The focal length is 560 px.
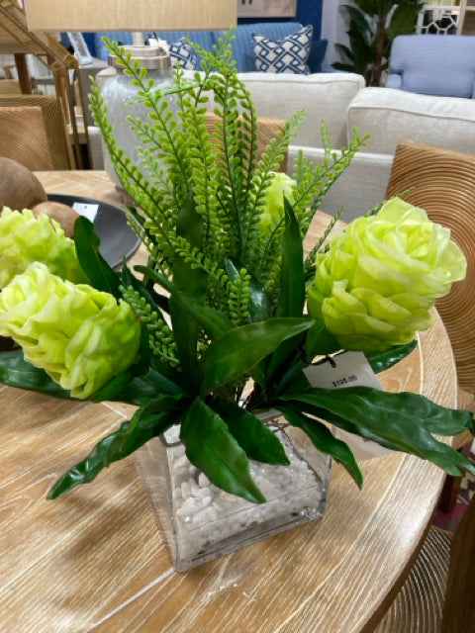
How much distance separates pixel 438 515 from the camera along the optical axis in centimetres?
135

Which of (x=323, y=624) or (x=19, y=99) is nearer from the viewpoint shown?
(x=323, y=624)

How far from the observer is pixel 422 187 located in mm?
1173

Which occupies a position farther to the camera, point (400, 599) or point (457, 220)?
point (457, 220)

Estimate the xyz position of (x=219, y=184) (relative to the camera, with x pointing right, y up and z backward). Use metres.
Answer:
(-0.01, 0.09, -0.37)

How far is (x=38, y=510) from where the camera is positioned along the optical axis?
0.53 metres

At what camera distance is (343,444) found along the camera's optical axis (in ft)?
1.30

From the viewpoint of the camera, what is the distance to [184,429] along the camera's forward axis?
1.25 ft

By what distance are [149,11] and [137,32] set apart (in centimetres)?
11

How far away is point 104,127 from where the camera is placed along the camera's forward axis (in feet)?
1.17

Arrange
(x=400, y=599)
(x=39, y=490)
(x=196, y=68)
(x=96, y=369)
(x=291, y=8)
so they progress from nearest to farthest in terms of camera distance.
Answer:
1. (x=96, y=369)
2. (x=39, y=490)
3. (x=400, y=599)
4. (x=196, y=68)
5. (x=291, y=8)

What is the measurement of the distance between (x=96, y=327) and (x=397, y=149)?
1065mm

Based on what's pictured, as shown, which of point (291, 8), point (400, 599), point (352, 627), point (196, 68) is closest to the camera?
point (352, 627)

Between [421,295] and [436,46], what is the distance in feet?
14.4

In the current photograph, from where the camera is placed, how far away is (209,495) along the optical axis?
436mm

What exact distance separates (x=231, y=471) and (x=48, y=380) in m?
0.16

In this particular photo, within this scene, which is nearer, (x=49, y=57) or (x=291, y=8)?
(x=49, y=57)

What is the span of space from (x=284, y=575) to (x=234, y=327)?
0.23m

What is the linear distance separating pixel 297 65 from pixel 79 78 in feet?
9.58

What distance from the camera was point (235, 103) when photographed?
1.12ft

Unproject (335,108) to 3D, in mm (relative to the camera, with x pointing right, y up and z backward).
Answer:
(305, 645, -1728)

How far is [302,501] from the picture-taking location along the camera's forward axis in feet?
1.63

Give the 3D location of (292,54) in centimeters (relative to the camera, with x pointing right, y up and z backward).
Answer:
(43, 206, -438)
